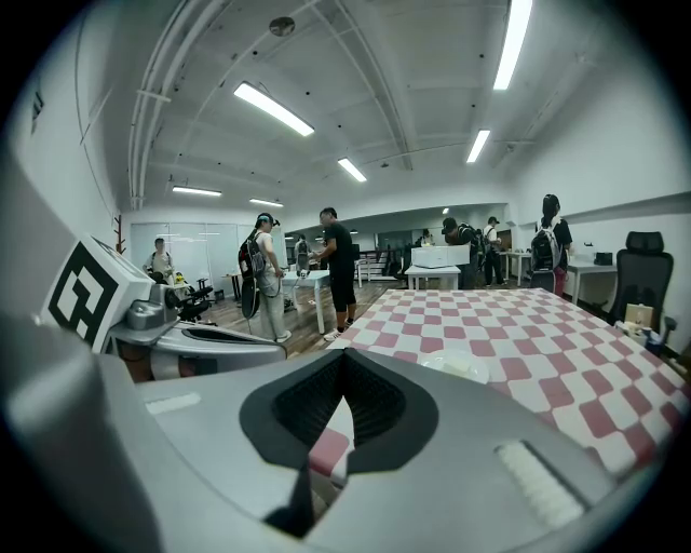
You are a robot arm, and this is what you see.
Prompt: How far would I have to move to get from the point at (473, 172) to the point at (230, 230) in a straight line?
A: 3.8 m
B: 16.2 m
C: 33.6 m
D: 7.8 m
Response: D

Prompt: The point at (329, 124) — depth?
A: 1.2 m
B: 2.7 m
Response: B

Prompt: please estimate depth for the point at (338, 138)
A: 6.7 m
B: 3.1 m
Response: B

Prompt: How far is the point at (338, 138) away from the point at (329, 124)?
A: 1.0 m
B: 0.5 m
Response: B

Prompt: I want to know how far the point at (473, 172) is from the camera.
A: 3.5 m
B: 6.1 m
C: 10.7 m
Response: A

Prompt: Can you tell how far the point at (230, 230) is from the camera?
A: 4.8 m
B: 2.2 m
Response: A

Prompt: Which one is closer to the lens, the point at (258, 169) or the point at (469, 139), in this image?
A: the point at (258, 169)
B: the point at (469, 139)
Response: B

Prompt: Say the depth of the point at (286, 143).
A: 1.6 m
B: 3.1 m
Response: B

